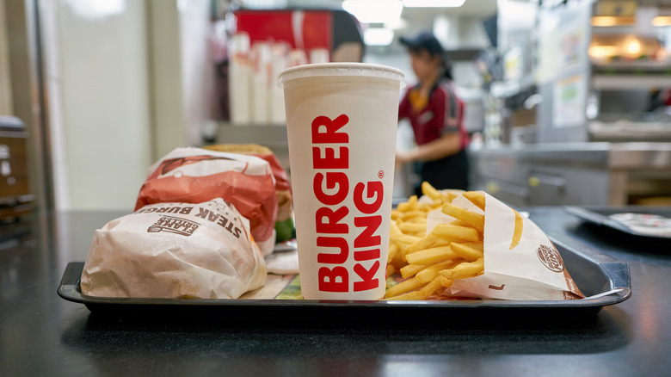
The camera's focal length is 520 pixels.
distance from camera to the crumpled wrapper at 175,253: 36.2 cm
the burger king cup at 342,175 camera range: 37.2 cm
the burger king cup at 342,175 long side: 17.2 cm
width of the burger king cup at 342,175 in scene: 7.4 cm
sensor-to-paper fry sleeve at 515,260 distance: 37.5 cm
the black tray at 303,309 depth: 34.7 cm
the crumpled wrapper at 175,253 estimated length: 12.3 cm
